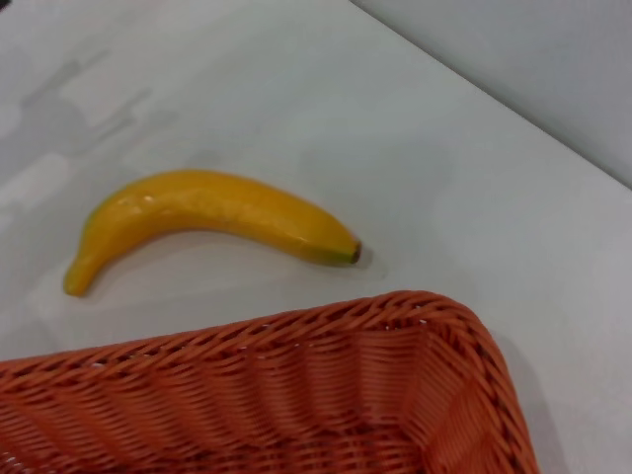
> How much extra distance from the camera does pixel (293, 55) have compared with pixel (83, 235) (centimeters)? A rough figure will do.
9 centimeters
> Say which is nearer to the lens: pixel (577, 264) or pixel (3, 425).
Pixel (3, 425)
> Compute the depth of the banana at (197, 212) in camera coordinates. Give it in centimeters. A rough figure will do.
38 centimeters
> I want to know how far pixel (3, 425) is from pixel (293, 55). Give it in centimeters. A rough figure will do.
33 centimeters
